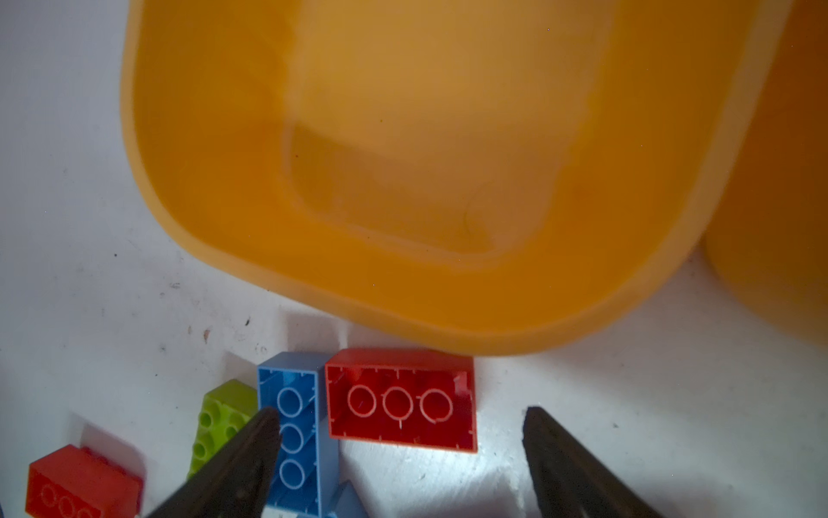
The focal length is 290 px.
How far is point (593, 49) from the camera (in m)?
0.114
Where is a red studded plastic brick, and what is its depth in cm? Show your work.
Position in the image: (401, 394)
Edges: (327, 388), (474, 403)
Span in pixels = √((474 - 327)² + (403 - 388)²) = 148 px
Actual span ≈ 6.4 cm
Depth = focal length × actual span / span in pixels = 290 × 6.4 / 148 = 12.5 cm
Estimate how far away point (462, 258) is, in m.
0.130
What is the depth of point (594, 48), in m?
0.114
